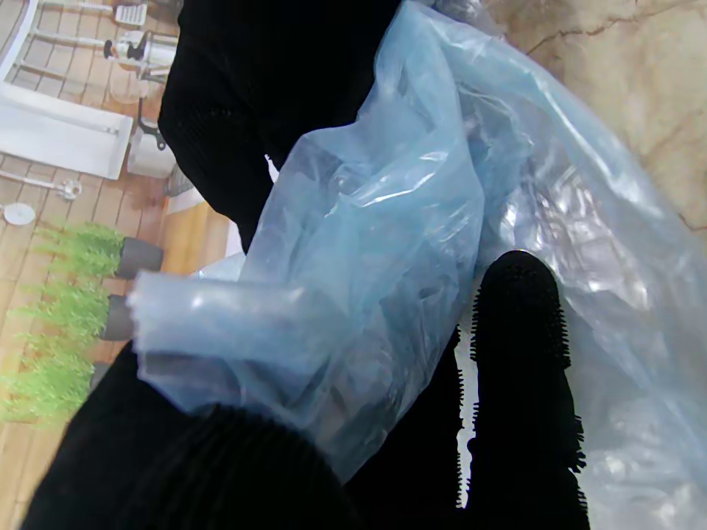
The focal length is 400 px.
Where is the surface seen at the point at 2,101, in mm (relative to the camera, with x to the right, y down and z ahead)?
(-457, -215, 485)

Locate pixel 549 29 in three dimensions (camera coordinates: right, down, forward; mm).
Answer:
(85, -103, 187)

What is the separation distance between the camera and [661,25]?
0.138 m

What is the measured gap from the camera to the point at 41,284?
423 mm

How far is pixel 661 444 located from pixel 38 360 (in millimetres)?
505

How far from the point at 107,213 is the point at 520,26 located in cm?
49.4

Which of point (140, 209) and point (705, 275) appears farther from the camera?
point (140, 209)

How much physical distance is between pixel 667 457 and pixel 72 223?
568 millimetres

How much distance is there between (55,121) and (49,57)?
117mm

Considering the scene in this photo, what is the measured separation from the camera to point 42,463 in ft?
1.185

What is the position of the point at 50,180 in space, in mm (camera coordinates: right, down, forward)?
(-382, -107, 474)

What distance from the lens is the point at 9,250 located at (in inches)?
16.53

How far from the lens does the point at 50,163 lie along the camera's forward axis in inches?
19.02

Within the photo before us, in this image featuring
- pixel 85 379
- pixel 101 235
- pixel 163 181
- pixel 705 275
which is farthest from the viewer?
pixel 163 181

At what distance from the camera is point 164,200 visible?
0.543 metres

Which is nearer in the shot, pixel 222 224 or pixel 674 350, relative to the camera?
pixel 674 350

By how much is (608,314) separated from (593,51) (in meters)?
0.102

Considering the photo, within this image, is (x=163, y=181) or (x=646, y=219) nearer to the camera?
(x=646, y=219)

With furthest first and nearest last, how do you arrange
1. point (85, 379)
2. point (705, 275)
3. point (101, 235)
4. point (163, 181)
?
point (163, 181), point (101, 235), point (85, 379), point (705, 275)

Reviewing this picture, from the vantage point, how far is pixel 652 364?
0.120 metres

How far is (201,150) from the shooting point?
0.412 ft

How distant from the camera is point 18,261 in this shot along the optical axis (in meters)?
0.420

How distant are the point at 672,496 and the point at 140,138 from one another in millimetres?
649
